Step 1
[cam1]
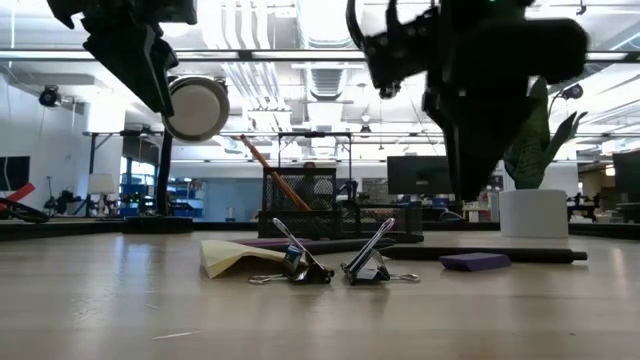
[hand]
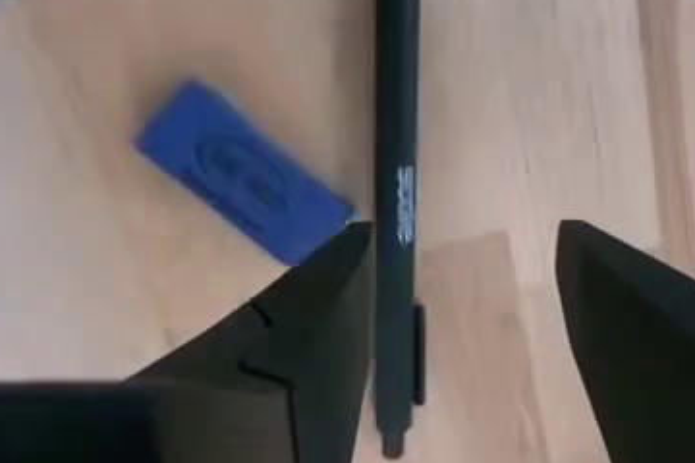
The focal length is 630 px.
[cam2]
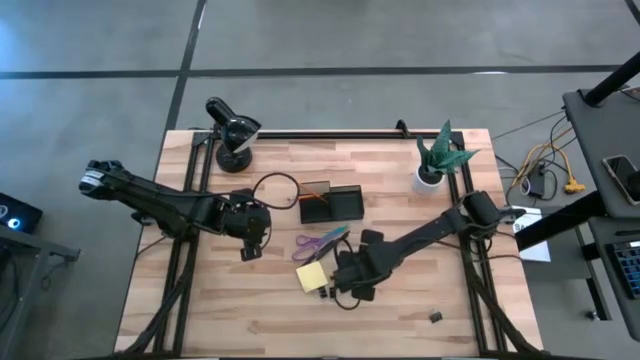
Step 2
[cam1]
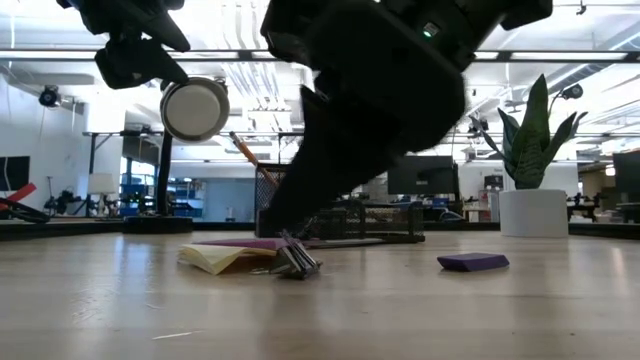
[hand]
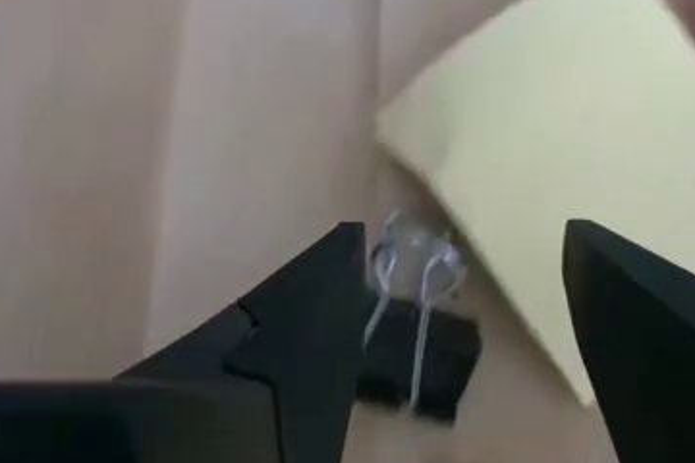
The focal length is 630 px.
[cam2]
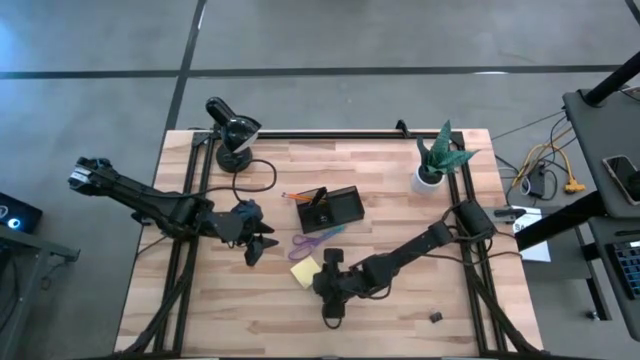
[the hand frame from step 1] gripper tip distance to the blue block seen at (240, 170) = 2.4 inches
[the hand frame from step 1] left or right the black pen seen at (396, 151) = left
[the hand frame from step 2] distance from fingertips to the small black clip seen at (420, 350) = 1.2 inches
